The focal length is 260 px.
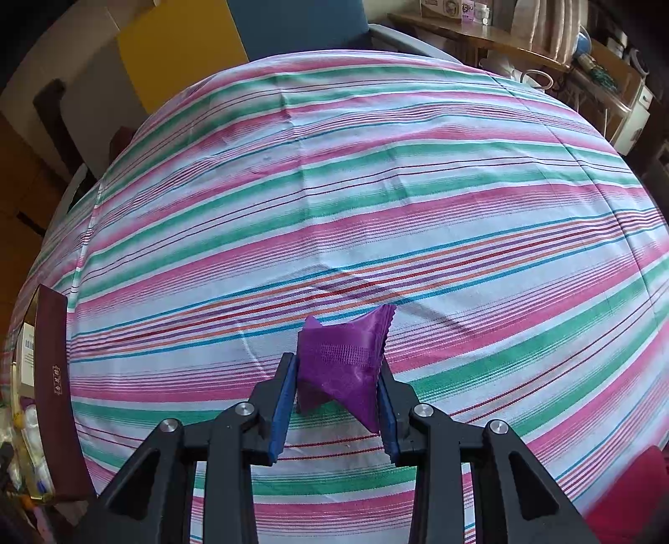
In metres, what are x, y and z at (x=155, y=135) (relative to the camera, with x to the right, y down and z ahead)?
(-0.255, -0.227, 0.252)

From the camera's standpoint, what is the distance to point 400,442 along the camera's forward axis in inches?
2.67

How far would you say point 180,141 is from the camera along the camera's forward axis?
0.828 feet

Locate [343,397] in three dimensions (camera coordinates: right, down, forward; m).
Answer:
(0.005, 0.042, 0.099)

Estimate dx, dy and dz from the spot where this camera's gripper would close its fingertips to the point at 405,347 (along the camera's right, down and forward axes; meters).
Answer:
(0.040, -0.006, 0.011)

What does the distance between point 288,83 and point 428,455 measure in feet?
1.20

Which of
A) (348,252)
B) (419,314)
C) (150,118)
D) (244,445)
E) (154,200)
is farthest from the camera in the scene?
(150,118)

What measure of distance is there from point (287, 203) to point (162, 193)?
17.3 centimetres

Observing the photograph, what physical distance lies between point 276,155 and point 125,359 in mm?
235

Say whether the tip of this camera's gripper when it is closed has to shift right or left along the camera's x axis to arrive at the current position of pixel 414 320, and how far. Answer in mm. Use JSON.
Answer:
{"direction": "right", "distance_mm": 47}

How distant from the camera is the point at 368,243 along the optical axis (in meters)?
0.17

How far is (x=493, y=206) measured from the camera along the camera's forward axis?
0.17 metres

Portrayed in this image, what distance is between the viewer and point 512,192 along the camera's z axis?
0.17 m

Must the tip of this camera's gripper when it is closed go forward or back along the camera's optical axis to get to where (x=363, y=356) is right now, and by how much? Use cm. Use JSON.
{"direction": "back", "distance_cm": 2.6}

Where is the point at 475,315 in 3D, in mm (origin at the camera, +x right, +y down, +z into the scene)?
(86, 14, 139)

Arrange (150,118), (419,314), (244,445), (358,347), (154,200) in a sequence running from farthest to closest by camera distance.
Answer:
(150,118) → (154,200) → (419,314) → (358,347) → (244,445)

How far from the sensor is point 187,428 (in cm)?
7.0

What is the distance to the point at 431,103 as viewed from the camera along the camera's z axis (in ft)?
0.73

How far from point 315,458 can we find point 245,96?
1.195ft

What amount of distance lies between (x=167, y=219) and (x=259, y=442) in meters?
0.24

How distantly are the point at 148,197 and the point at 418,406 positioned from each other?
339 millimetres

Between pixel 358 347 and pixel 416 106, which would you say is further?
pixel 416 106

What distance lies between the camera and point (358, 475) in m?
0.12

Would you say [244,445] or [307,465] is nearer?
[244,445]

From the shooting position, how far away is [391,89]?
23.8cm

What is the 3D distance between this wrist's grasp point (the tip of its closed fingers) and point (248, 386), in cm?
5.9

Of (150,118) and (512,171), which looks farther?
(150,118)
